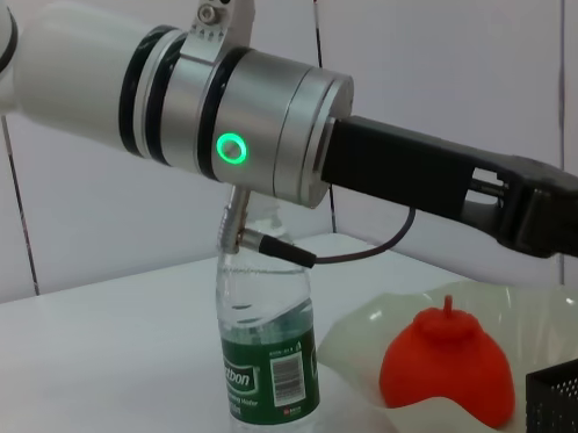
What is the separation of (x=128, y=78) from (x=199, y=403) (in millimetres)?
299

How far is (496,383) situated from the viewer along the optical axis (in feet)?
1.45

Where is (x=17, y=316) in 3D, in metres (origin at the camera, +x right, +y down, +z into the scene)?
(-0.288, 0.106, 0.756)

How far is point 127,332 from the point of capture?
683 millimetres

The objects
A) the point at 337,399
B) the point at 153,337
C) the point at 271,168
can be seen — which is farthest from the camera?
the point at 153,337

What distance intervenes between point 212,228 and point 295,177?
2.036 ft

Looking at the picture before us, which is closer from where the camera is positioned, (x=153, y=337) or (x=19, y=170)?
(x=153, y=337)

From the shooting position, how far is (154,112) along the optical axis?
11.92 inches

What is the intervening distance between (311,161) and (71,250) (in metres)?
0.61

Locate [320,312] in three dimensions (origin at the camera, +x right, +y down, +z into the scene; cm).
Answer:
(3.1, 9.4, 68.5)

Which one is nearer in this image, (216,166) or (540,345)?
(216,166)

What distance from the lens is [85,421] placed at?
516 mm

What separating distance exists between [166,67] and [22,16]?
0.55 m

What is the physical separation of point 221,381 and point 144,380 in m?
0.07

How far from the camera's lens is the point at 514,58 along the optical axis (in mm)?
650

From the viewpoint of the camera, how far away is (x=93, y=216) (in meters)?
0.85

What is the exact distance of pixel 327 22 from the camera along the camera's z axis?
900 mm

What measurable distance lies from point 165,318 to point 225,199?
9.51 inches

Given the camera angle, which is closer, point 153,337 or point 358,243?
point 153,337

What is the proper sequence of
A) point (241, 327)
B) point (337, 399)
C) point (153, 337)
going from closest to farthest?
point (241, 327), point (337, 399), point (153, 337)

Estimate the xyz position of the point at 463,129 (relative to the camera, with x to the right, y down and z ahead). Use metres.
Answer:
(0.181, -0.090, 0.728)

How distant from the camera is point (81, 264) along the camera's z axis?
2.792 ft

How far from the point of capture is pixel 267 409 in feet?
1.40
